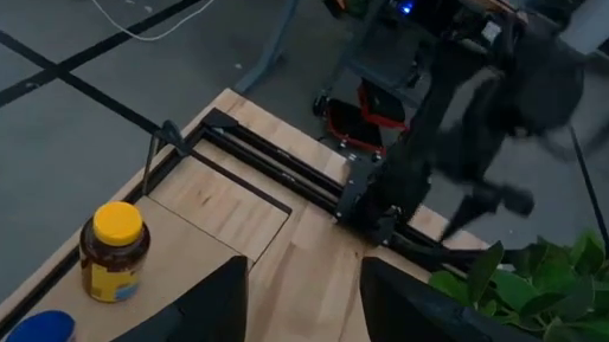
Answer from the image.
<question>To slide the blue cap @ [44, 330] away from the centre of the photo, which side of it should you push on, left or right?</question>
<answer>right</answer>
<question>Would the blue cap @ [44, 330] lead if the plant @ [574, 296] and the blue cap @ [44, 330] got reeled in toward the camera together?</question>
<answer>no</answer>
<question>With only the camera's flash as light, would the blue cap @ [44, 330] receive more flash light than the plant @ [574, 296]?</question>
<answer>no</answer>
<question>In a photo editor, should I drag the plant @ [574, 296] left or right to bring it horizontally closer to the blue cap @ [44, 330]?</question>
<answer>left</answer>
